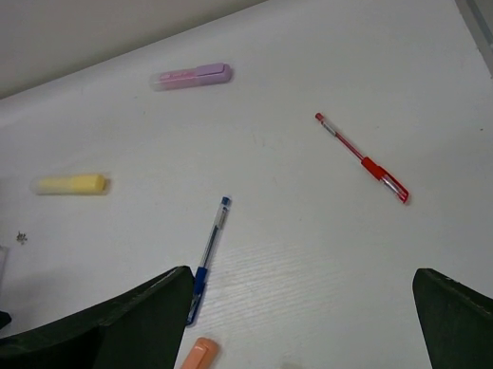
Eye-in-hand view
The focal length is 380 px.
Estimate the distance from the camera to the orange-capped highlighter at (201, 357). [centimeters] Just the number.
36
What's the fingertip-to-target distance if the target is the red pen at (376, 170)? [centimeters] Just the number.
27
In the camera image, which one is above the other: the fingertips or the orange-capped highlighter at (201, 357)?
the fingertips
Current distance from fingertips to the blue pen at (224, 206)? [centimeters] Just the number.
30
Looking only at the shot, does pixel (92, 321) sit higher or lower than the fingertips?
lower
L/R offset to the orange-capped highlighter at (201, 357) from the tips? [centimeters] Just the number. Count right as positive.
-10
